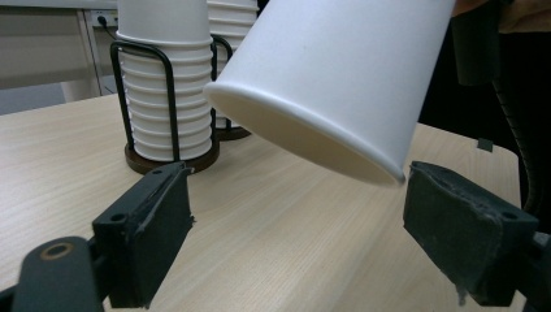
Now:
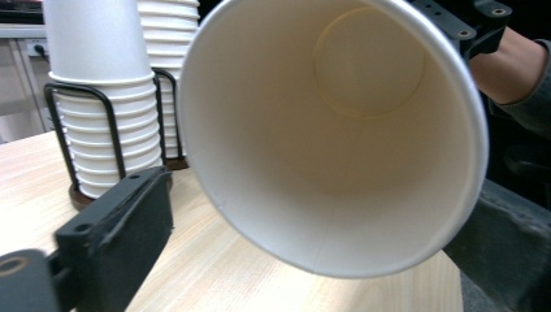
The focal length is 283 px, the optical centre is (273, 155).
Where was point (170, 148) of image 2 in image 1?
[220, 119]
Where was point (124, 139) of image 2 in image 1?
[179, 103]
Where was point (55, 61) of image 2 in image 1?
[122, 20]
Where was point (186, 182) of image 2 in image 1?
[233, 153]
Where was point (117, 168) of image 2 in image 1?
[171, 131]
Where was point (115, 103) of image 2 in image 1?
[174, 65]
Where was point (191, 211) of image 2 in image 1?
[236, 181]
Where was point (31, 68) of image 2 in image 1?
[94, 38]
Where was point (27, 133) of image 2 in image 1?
[88, 95]
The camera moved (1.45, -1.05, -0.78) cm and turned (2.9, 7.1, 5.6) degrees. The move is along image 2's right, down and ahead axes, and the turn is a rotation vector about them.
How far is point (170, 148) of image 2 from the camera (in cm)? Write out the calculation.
Match in image 1: (220, 119)
Lens distortion: small
With the camera's turn undone = (220, 119) rotated by (-2.9, -7.1, -5.6) degrees = (180, 140)
Parallax in x = 180 - 170 = 10 px
Pixels from centre = 180 - 273 = -93 px
Depth = (focal length * move right - pixels from centre * move ahead) / parallax = (283 * 1.45 - (-93) * (-0.78)) / 10 = (410.35 - 72.54) / 10 = 337.81 / 10 = 33.8 cm
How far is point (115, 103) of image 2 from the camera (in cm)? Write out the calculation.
Match in image 1: (174, 65)
Lens distortion: small
With the camera's turn undone = (174, 65) rotated by (-2.9, -7.1, -5.6) degrees = (126, 88)
Parallax in y = 88 - 103 = -15 px
Pixels from centre = 88 - 155 = -67 px
Depth = (focal length * move down - pixels from centre * move ahead) / parallax = (283 * (-1.05) - (-67) * (-0.78)) / (-15) = (-297.15 - 52.26) / (-15) = -349.41 / (-15) = 23.3 cm
